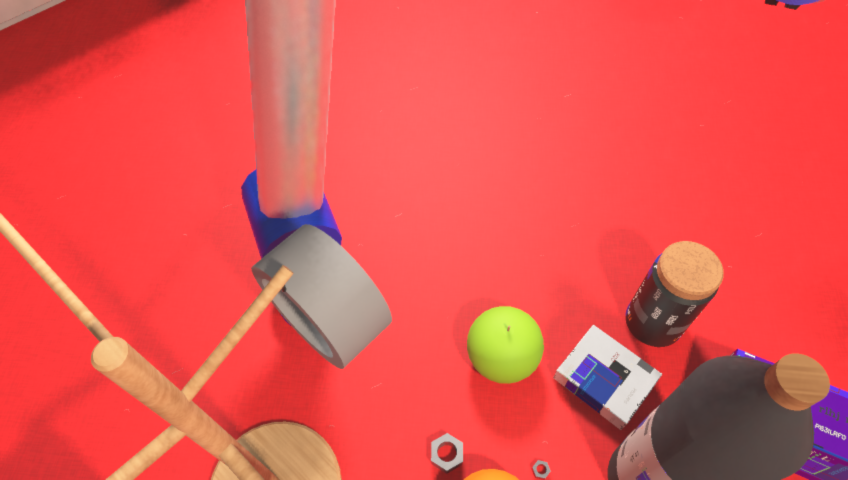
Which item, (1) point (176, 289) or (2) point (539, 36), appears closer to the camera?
(1) point (176, 289)

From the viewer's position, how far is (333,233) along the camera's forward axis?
1.911 ft

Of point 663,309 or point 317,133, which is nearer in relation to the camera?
point 317,133

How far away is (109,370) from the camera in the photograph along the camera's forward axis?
1.018 feet

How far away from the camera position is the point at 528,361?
2.100 feet

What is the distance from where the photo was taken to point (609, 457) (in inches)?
25.47

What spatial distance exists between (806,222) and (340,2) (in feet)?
2.50

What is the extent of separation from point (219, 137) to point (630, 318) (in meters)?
0.60

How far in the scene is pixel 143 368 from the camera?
0.33m

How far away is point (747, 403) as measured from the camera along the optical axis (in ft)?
1.30

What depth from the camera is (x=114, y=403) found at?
689 mm

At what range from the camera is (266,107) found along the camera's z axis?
46.0 centimetres

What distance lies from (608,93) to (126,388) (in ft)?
2.56

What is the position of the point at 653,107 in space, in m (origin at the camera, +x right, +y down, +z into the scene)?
(0.329, -0.190, 0.898)

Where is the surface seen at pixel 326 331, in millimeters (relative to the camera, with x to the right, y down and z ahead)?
(-64, 60, 413)

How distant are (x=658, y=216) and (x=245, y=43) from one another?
0.67 m

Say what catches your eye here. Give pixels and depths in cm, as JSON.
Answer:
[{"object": "bottle", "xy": [728, 423], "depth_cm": 40.7}, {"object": "jar", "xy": [674, 293], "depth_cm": 60.8}]

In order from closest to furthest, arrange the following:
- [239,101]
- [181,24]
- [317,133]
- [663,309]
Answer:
[317,133], [663,309], [239,101], [181,24]
